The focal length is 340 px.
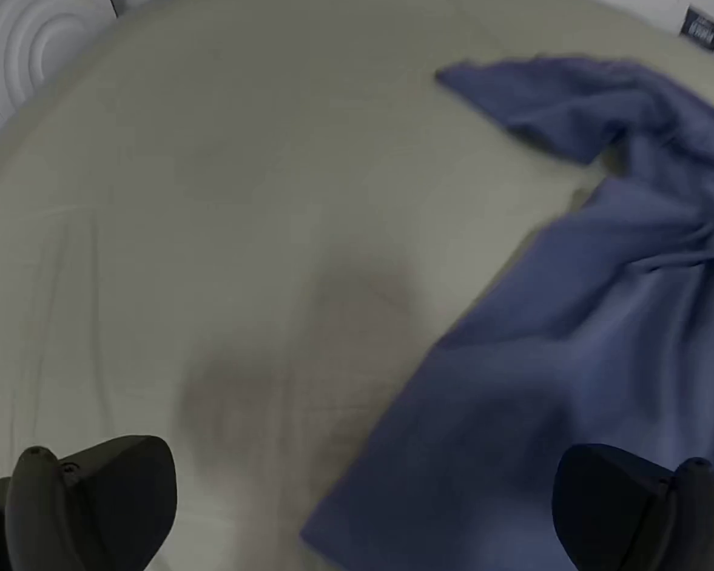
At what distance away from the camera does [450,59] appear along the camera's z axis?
24.7cm

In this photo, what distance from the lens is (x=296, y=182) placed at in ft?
0.58

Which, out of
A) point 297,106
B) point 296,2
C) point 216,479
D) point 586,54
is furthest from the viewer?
point 296,2

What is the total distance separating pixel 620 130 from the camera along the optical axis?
17.4 cm

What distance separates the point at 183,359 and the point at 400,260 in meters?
0.10

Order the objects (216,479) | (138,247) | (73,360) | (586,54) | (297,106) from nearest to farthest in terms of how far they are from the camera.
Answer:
1. (216,479)
2. (73,360)
3. (138,247)
4. (297,106)
5. (586,54)

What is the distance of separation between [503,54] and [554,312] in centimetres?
26.4

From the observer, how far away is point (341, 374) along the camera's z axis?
0.415 ft

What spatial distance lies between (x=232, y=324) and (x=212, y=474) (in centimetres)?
6.1

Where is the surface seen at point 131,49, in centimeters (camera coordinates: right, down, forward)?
(-32.0, -32.9, 34.0)

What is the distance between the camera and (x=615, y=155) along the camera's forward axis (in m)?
0.18

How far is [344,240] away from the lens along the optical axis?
0.15 metres

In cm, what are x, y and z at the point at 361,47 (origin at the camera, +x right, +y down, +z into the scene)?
(0.3, -21.4, 26.1)

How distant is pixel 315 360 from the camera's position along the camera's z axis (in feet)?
0.42

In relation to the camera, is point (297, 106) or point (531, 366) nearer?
point (531, 366)

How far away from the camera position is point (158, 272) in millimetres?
153

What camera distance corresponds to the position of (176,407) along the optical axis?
0.399ft

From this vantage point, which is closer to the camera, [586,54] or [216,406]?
[216,406]

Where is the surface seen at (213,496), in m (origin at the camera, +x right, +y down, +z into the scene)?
(-0.054, 0.078, 0.105)

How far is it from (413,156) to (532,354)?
12.2 centimetres

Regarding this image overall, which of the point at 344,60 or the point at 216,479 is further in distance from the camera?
the point at 344,60

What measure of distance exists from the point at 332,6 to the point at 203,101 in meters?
0.25

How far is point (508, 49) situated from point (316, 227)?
0.923 feet
